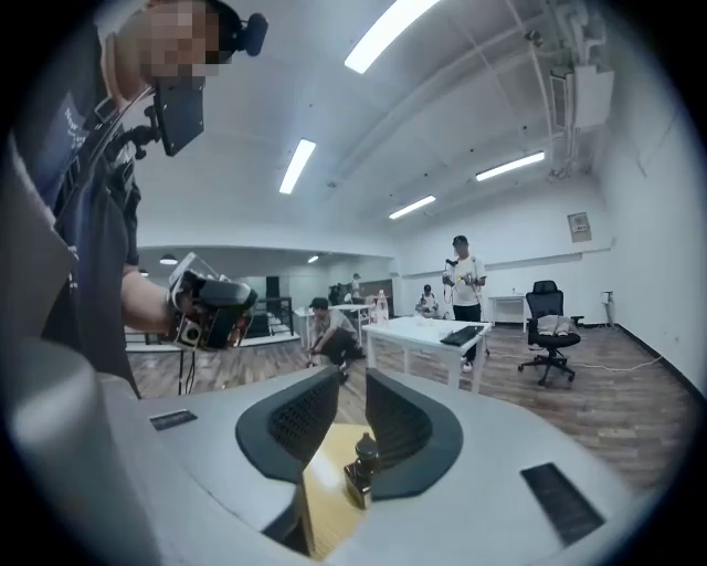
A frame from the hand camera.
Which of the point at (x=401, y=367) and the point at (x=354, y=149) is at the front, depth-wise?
the point at (x=401, y=367)

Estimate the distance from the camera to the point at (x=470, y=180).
3.26 meters

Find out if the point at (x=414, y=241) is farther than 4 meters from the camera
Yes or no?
yes

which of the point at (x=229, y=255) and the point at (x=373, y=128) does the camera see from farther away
the point at (x=229, y=255)

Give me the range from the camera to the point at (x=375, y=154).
2.78 meters

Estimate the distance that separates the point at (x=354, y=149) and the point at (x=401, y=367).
4.20 meters

